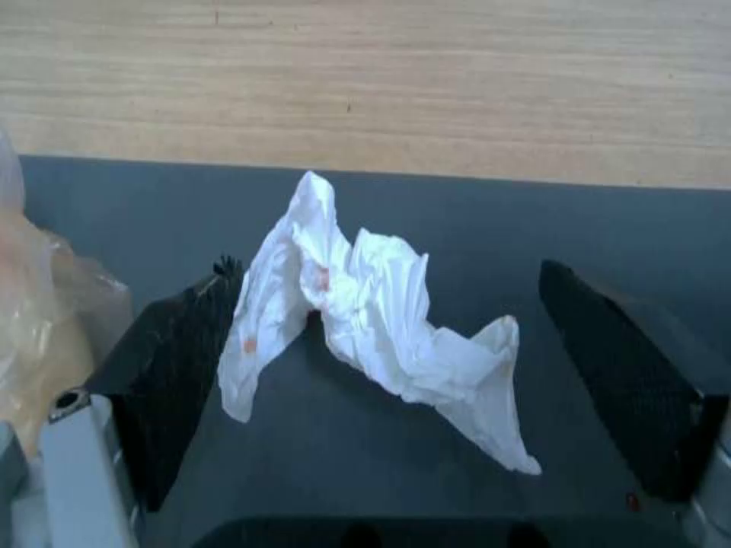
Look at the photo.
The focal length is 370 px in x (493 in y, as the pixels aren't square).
**Question:** What distance separates pixel column 578, row 132 from the camera? Roughly is fine. Use a full sentence.
**Answer:** From the viewpoint of this photo, pixel column 578, row 132 is 224 millimeters away.

**Question:** Could you estimate how far the crumpled white tissue located at column 365, row 320 is from the camera? Roughly is fine. Use a full sentence.
**Answer:** The distance between the lens and the crumpled white tissue located at column 365, row 320 is 119 millimeters.

**Question:** Tell me the distance from the viewpoint to pixel column 63, row 422. Roughly is fine. Use a full sentence.
**Answer:** The distance from the camera to pixel column 63, row 422 is 67 millimeters.

**Question:** What's the z-distance of pixel column 684, row 263 from the camera? Roughly is fine. Use a full sentence.
**Answer:** The estimated depth of pixel column 684, row 263 from the camera is 180 millimeters.

**Question:** Check whether the distance from the camera to pixel column 450, row 396 exceeds 50 millimeters. (yes/no)
**Answer:** Yes.

**Question:** What's the distance to pixel column 701, row 192 from the camera position? Roughly is fine. Use a full sentence.
**Answer:** Pixel column 701, row 192 has a depth from the camera of 205 millimeters.

